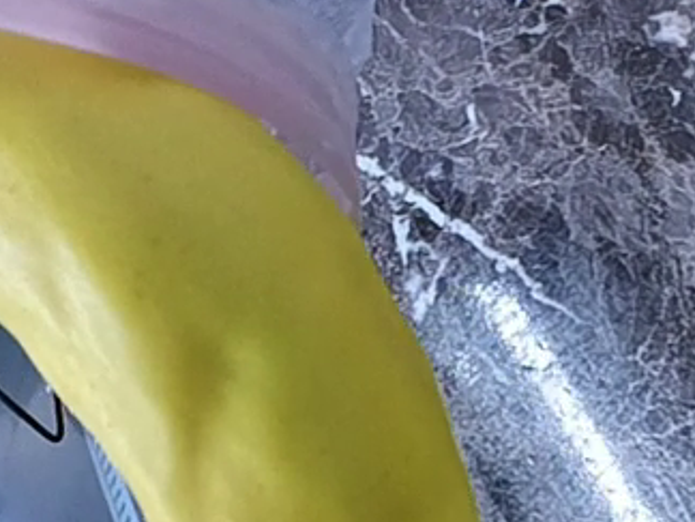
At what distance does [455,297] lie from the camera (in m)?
0.268

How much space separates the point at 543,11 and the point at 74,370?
0.228 meters

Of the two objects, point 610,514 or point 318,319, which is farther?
point 610,514

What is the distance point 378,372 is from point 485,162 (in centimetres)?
20.9

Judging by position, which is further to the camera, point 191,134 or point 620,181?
point 620,181

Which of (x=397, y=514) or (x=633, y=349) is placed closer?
(x=397, y=514)

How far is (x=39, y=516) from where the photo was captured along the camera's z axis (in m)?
0.623

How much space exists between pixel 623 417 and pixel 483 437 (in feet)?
0.187

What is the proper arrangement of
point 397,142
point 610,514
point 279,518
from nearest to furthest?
point 279,518 < point 610,514 < point 397,142

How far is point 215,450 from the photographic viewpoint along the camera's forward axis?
59 millimetres

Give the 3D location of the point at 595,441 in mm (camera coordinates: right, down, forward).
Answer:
(79, 56, 219)

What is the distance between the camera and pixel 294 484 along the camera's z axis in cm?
5.9

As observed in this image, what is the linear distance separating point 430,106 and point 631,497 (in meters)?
0.163

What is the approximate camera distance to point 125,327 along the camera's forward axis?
0.191 ft

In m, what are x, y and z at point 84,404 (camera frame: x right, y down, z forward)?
(-0.024, 0.012, 0.062)

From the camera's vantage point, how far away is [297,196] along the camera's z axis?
64 millimetres

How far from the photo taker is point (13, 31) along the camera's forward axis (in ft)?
0.208

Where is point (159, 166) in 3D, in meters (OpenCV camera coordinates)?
(-0.016, -0.008, 0.060)

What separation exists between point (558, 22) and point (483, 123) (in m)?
0.047

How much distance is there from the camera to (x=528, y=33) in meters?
0.250

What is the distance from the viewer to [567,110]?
0.775ft

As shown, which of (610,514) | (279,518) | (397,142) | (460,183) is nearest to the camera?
(279,518)
